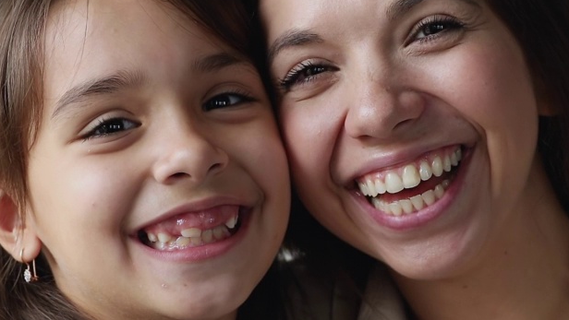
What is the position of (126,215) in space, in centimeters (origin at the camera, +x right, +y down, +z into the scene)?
(-17, 6, 127)

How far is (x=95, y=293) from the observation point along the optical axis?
1.34 m

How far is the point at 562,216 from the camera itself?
1.53 meters

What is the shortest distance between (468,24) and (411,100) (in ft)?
0.39

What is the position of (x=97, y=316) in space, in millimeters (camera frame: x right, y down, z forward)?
(-212, 178, 1369)

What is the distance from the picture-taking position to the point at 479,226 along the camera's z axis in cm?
135

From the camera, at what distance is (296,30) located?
1336 millimetres

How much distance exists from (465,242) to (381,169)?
125 mm

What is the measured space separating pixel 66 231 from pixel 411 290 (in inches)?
18.3

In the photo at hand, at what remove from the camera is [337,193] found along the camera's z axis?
4.52ft

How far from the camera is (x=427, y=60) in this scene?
132 cm

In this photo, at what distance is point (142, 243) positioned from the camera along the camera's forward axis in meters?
1.29

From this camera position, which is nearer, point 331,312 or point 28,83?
point 28,83

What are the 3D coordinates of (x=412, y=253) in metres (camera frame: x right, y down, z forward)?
(0.14, 0.10, 1.35)

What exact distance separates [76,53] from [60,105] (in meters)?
0.06

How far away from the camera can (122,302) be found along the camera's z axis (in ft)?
4.32

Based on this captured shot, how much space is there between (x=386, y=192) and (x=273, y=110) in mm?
164

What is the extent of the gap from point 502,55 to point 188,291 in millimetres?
441

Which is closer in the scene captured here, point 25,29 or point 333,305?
point 25,29

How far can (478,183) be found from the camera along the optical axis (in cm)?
135

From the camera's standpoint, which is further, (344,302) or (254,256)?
(344,302)
